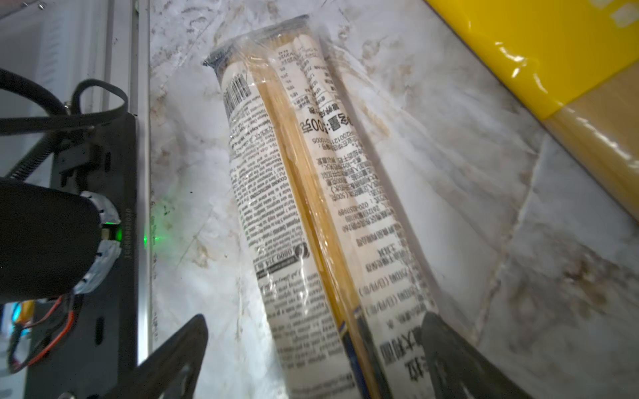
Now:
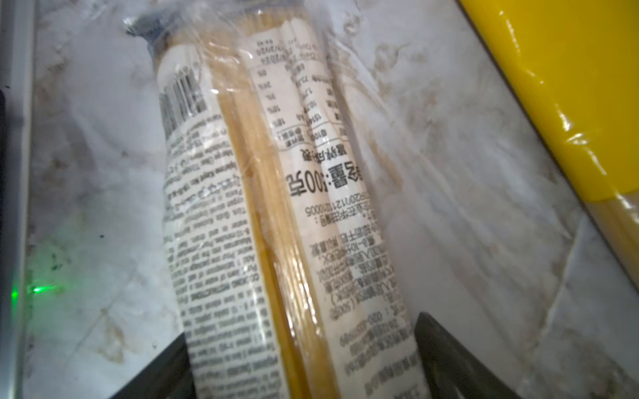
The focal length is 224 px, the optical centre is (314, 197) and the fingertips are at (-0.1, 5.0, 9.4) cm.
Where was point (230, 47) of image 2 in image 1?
[262, 58]
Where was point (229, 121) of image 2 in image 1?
[264, 98]
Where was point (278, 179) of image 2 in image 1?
[295, 125]
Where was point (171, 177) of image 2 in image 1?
[233, 135]
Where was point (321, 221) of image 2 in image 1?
[323, 146]
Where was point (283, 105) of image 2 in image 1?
[296, 85]
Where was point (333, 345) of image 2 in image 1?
[333, 213]
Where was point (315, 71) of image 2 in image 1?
[315, 63]
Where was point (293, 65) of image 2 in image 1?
[301, 62]
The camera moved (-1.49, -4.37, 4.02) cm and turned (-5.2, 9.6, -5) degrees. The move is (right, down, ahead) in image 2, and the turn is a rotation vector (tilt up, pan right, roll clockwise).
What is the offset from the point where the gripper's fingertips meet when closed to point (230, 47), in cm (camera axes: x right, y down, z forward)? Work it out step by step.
Same point in image 1: (262, 58)
Lens distortion: small, but non-square pixels can throw off triangulation
Depth by eye ≈ 8.7 cm
Right of the camera ≈ -3.3 cm
Down from the camera ≈ -5.5 cm
From the fingertips = (right, down, depth) − fingertips = (-3.3, -5.5, 8.7) − (-0.1, 5.0, 9.4) = (-3.2, -10.5, -0.7) cm
If I closed now, would that point be between the fingertips? no
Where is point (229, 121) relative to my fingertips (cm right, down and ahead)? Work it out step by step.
Same point in image 1: (264, 98)
Lens distortion: small, but non-square pixels can throw off triangulation
Depth by eye ≈ 7.9 cm
Right of the camera ≈ -3.0 cm
Down from the camera ≈ -2.5 cm
From the fingertips = (right, down, depth) − fingertips = (-3.0, -2.5, 7.9) − (-0.1, 5.0, 9.4) = (-2.9, -7.5, -1.5) cm
If I closed now, would that point be between the fingertips? no
